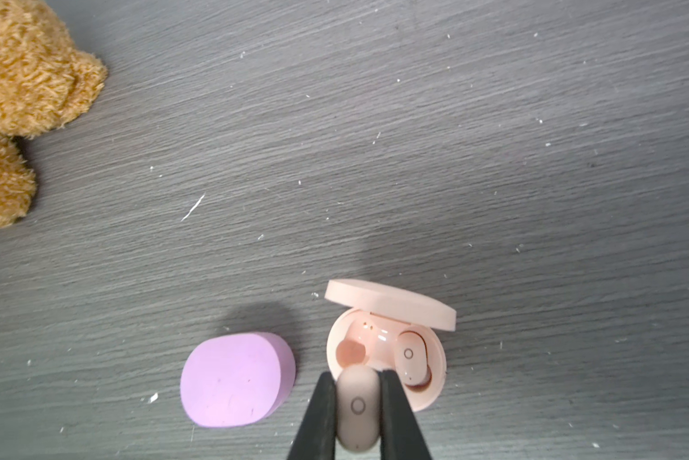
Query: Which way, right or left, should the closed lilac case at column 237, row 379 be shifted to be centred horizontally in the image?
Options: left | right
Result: right
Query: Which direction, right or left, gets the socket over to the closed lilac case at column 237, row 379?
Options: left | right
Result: left
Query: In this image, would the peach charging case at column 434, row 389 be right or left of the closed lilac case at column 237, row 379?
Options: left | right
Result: right
